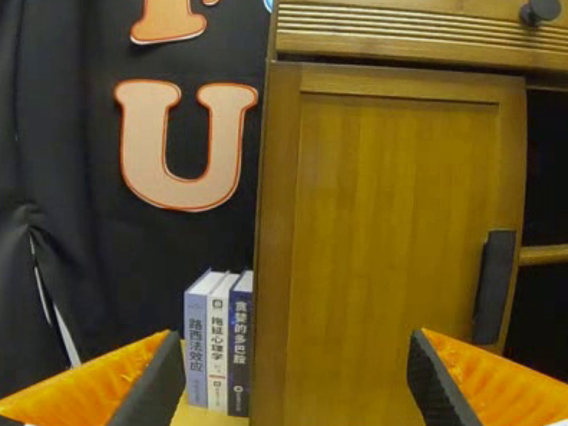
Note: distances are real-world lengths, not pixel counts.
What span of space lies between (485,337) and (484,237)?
0.126 meters

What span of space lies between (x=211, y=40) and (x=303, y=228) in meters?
0.692

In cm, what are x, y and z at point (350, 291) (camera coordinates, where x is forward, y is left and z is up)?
(47.5, -6.8, -9.6)

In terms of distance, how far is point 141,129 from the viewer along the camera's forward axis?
1003mm

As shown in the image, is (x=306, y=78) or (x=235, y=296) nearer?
(x=306, y=78)

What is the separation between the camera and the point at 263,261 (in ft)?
1.525

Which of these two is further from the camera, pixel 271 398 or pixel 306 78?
pixel 271 398

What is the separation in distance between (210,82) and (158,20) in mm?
216

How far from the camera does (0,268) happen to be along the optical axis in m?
0.872

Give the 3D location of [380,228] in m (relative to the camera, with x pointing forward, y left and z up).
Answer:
(0.464, -0.098, -0.021)

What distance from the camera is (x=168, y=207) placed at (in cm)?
104.8

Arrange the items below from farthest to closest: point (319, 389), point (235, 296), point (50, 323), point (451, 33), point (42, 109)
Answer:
point (50, 323), point (42, 109), point (235, 296), point (319, 389), point (451, 33)

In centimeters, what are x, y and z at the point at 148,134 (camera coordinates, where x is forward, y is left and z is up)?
(100.4, 31.2, 19.5)

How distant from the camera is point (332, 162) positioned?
453 millimetres

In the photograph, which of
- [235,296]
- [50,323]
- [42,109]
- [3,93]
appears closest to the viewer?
[235,296]

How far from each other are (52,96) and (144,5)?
0.335 metres

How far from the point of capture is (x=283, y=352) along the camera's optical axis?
0.486m

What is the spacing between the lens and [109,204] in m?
1.060

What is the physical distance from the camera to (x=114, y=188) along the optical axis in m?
1.048

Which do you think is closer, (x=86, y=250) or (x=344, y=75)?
(x=344, y=75)

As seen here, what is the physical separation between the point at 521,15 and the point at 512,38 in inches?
1.37

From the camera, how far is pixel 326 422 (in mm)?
516

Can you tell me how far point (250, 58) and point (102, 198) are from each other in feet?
1.711
